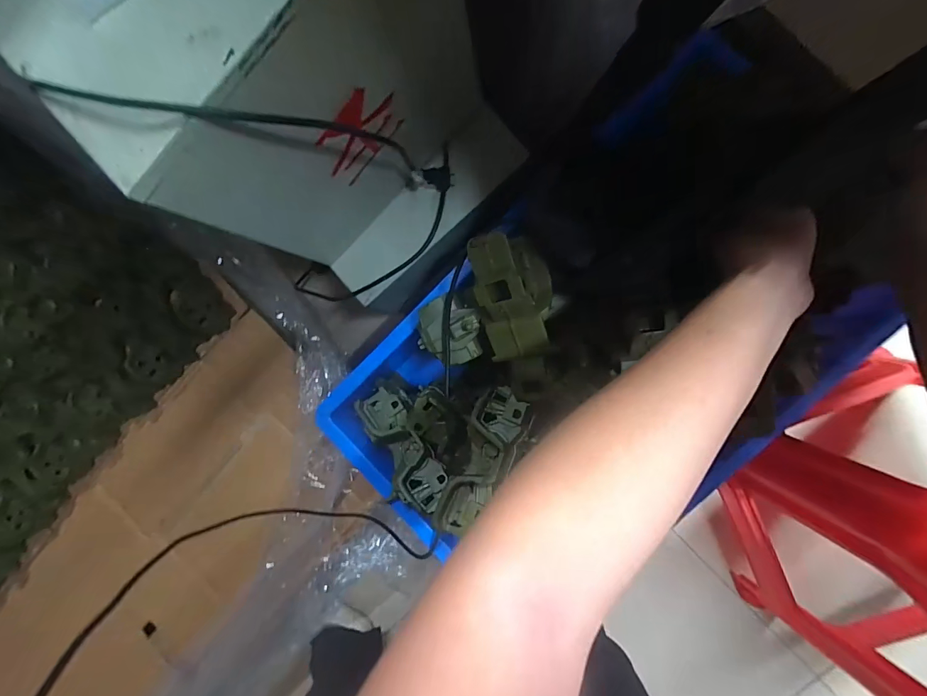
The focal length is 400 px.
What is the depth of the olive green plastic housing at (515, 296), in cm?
40.6
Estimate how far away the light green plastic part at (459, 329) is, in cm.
44.7
